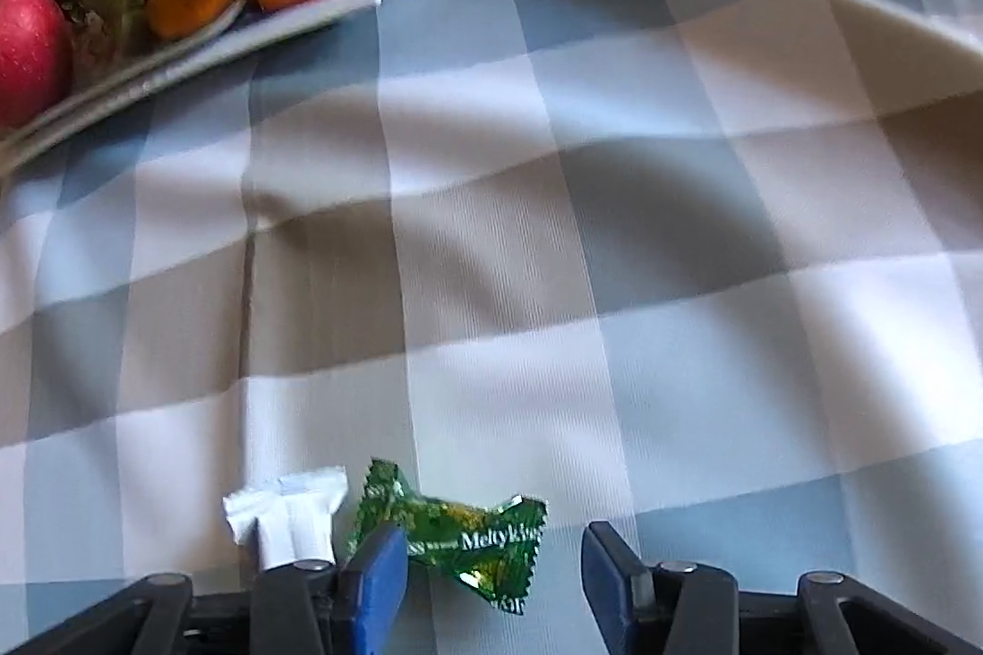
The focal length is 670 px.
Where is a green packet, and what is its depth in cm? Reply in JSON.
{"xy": [481, 547], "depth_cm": 17.9}
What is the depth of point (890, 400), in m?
0.177
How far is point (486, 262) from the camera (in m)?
0.222
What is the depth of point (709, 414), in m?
0.191
